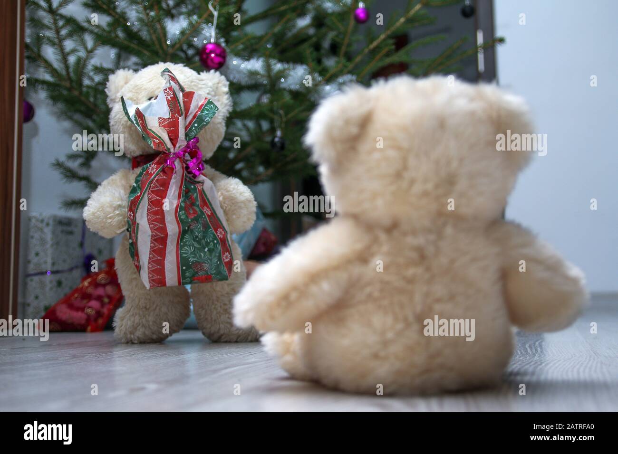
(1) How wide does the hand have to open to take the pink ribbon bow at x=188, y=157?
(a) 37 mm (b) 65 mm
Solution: (a)
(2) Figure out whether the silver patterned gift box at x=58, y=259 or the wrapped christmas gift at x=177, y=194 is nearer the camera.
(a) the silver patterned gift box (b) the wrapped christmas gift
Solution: (b)
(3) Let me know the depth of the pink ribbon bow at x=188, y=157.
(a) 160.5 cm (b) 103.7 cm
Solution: (b)
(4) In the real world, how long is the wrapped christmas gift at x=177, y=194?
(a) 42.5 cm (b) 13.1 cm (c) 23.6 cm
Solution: (c)
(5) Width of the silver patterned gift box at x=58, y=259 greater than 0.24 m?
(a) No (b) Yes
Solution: (a)
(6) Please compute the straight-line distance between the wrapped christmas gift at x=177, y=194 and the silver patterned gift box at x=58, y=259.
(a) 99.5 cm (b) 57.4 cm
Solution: (b)
